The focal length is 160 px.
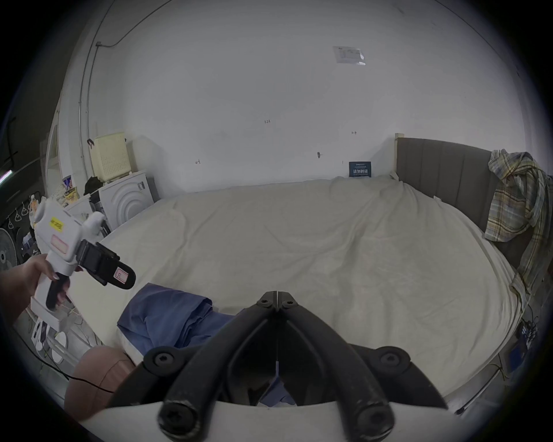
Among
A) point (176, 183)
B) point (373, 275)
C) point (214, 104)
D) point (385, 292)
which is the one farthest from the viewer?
point (176, 183)

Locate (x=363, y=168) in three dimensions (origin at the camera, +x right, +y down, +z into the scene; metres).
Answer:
(0.654, -0.396, 1.076)

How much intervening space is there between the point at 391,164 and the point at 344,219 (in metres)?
0.911

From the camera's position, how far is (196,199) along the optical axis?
104.2 centimetres

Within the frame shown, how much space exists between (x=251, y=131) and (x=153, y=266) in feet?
3.504

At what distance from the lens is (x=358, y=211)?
569mm

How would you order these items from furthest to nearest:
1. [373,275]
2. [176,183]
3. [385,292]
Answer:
[176,183], [373,275], [385,292]

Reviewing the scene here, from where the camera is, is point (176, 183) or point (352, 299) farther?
point (176, 183)

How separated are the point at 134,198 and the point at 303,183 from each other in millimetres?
1472

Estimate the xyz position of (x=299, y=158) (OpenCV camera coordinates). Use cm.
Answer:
(16.5, -45.8, 112.9)

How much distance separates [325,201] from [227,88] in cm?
112.5

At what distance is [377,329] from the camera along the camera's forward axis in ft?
0.669

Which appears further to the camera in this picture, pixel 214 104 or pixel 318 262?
pixel 214 104

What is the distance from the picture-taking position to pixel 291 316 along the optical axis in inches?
3.03

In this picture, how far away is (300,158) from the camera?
1.130 metres

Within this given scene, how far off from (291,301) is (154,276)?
0.492 m

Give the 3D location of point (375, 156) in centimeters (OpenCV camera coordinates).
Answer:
(74.1, -48.3, 101.7)

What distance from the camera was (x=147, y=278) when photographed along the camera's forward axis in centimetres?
37.9

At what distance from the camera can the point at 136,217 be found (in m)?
0.923

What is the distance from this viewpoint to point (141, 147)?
1.248 m

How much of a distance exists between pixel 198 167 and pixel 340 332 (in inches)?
57.89

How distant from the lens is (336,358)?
0.044m
